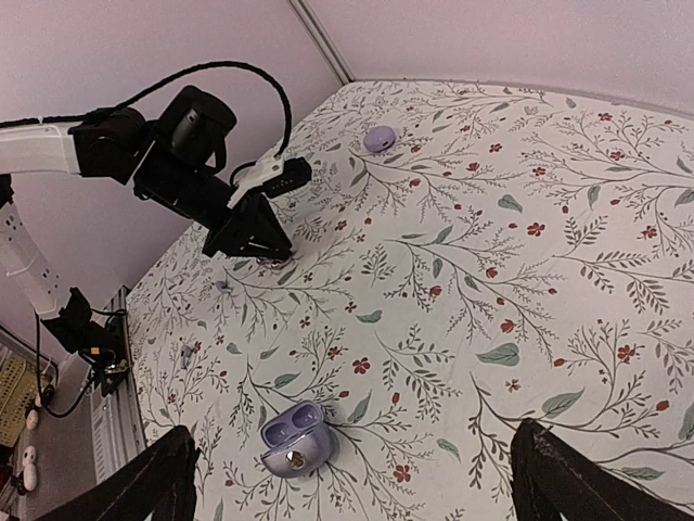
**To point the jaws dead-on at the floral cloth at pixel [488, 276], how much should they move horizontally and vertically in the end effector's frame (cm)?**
12.1 to the right; 5.6 down

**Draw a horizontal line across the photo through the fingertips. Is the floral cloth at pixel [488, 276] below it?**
no

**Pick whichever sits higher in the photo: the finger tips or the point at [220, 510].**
the finger tips

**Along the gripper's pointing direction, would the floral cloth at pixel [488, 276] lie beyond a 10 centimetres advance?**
yes

